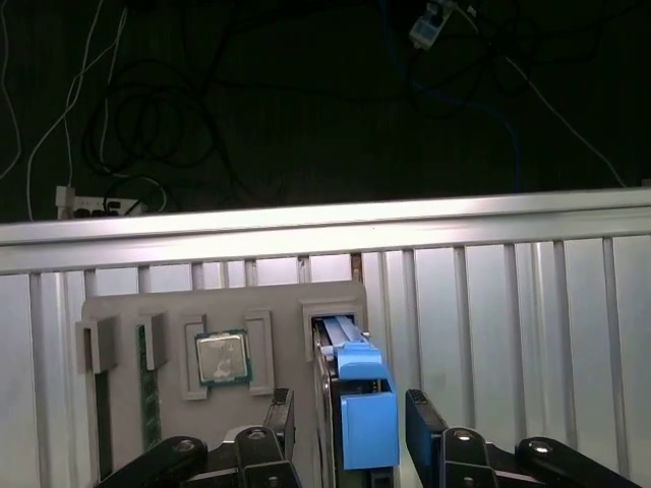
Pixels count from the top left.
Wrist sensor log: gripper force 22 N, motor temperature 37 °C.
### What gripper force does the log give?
22 N

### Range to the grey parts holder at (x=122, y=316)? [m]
I'd say 0.287 meters.

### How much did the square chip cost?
Can't tell from the photo.

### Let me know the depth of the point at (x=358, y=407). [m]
That's 0.144 meters.

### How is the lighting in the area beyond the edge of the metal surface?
It is very dark there, so the cables are hard to make out.

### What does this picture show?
A black two-fingered gripper is over a ridged metal surface with a grey holder of computer parts, including a square chip and a part with a blue cover, and there are loose cables in the dark area beyond.

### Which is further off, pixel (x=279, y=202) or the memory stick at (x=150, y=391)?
Pixel (x=279, y=202) is more distant.

